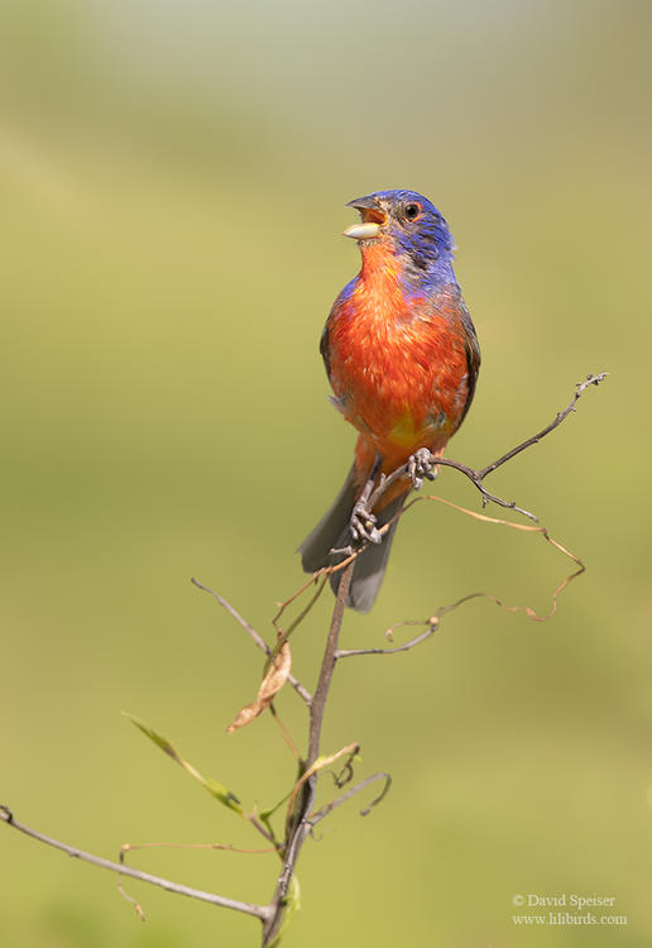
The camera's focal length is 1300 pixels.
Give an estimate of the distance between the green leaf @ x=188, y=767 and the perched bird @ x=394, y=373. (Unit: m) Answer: 0.152 m
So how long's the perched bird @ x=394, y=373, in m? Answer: 0.139 m
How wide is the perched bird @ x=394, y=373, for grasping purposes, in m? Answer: 0.049 m
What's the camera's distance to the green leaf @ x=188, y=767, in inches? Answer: 12.9 in
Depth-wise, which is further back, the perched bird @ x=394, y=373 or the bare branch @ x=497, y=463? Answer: the perched bird
